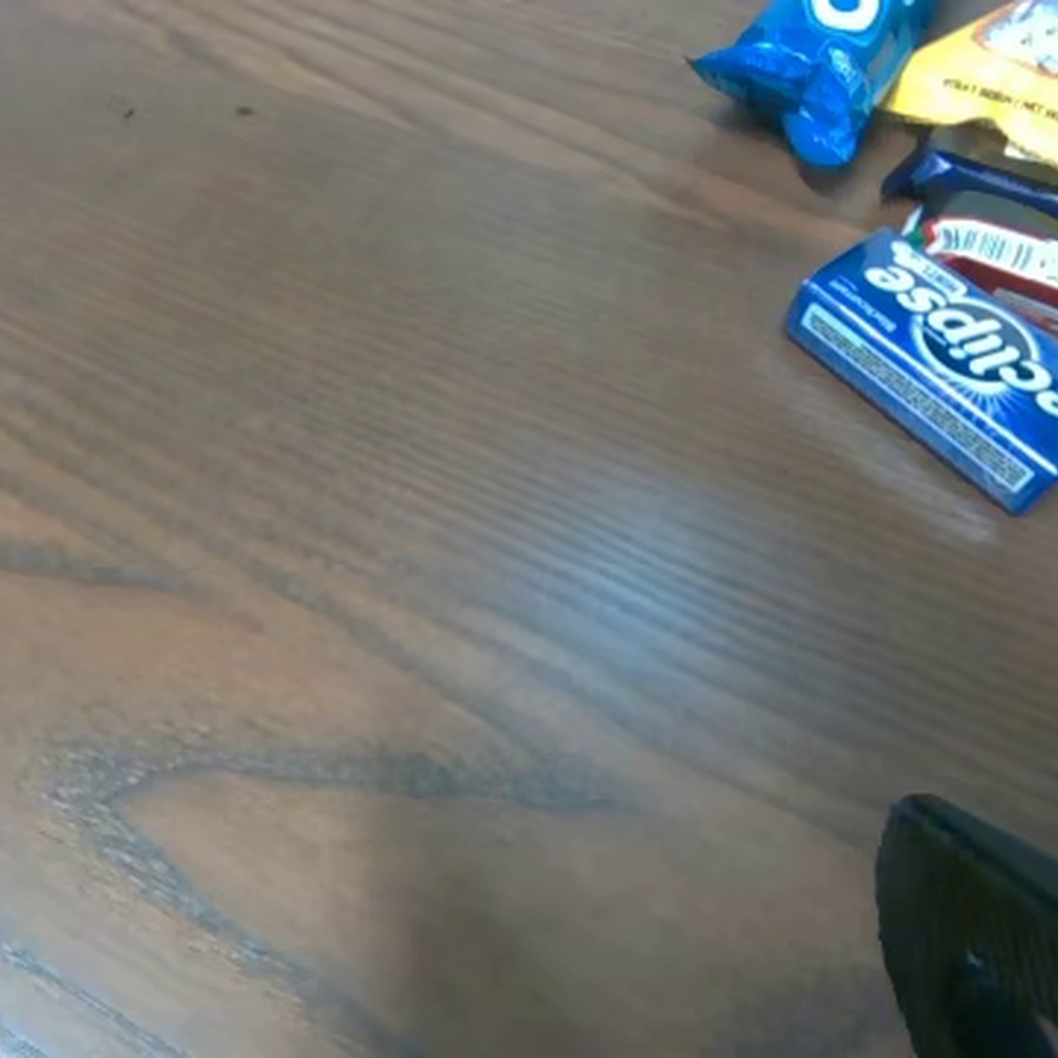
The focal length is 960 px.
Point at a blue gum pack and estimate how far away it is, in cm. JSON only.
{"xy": [1003, 401], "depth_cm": 22.5}
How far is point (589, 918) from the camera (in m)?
0.182
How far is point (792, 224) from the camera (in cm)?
29.0
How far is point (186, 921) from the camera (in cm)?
18.0
